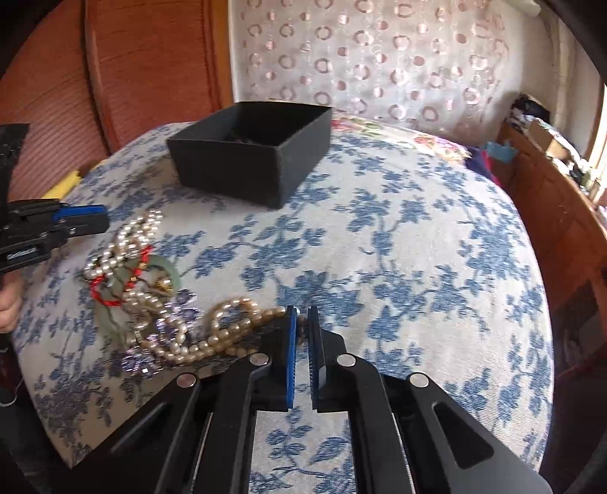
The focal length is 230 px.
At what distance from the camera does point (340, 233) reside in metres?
0.17

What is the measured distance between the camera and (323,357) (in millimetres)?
81

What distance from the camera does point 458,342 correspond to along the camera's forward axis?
11.6 cm

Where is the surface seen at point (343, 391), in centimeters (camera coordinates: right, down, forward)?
(1.4, 4.6, 6.9)

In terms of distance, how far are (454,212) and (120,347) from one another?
0.30m

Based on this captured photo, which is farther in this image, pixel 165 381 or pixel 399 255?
pixel 399 255

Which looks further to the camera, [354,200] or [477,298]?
[354,200]

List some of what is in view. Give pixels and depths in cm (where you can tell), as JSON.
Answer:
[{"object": "pearl strand", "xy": [235, 322]}, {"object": "floral cloth", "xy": [417, 246], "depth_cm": 16.6}, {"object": "green jade bangle", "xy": [167, 266]}]

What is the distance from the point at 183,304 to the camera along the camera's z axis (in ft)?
0.44

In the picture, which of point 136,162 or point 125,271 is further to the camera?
point 136,162

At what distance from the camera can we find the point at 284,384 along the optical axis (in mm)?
71

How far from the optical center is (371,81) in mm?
1458

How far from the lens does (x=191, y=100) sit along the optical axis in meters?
0.94

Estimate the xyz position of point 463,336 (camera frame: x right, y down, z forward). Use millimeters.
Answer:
(104, 52, 118)

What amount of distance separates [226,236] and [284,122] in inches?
6.57

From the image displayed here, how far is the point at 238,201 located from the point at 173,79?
3.715ft

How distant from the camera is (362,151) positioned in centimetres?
26.6

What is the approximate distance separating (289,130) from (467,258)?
0.23 meters
